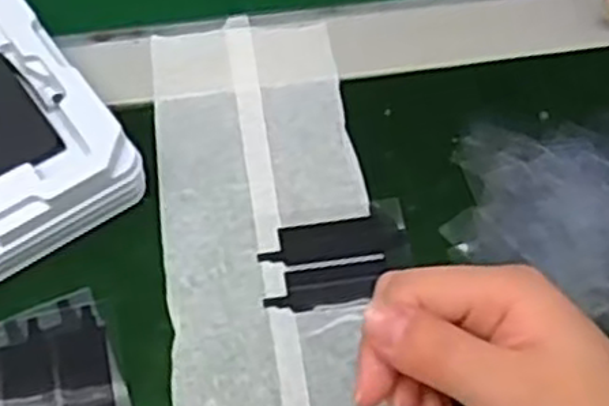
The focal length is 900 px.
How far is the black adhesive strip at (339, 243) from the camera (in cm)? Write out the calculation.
Edges: (259, 254), (403, 235)
Real span ≈ 6.2 cm
Span in the image = sqrt((403 - 259)^2 + (254 - 235)^2) = 145 px
Depth = focal length * real span / span in the image = 900 * 6.2 / 145 = 38.5 cm
